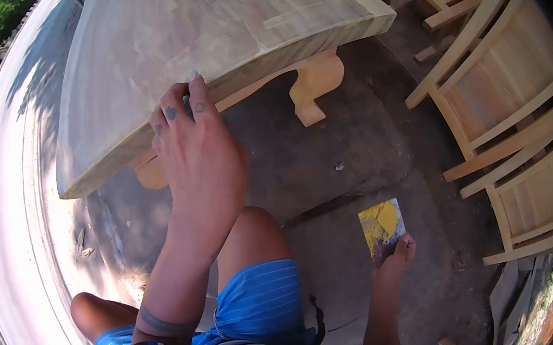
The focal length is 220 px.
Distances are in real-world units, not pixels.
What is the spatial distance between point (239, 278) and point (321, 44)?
1.373 ft

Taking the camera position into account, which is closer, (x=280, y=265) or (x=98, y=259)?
(x=280, y=265)

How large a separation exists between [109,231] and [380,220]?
3.148 feet

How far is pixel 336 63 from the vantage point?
42.2 cm

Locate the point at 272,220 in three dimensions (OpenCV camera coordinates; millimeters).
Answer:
(-7, 95, 431)

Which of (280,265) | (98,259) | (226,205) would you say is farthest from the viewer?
(98,259)

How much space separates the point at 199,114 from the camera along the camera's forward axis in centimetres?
16.2

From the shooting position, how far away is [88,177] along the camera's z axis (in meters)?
0.236

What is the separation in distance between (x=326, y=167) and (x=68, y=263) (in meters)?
1.529

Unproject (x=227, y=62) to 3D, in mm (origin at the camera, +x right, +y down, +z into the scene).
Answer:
(-59, -139, 244)

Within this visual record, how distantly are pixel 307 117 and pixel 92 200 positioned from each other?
3.157ft

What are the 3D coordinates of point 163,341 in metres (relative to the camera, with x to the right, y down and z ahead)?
(-0.128, 0.196, 0.170)

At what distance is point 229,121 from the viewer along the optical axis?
712 millimetres

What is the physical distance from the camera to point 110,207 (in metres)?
0.713

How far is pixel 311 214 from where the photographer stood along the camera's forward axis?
0.683 metres

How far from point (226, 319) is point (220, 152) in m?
0.383

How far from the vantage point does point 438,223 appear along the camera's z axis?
0.643 m

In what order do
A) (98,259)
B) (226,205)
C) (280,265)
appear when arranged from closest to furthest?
(226,205) → (280,265) → (98,259)

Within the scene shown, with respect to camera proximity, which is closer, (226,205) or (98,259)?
(226,205)

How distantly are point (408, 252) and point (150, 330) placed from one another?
0.424 metres

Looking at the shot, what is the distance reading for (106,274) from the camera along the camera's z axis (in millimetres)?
787

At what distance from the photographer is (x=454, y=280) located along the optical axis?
631mm
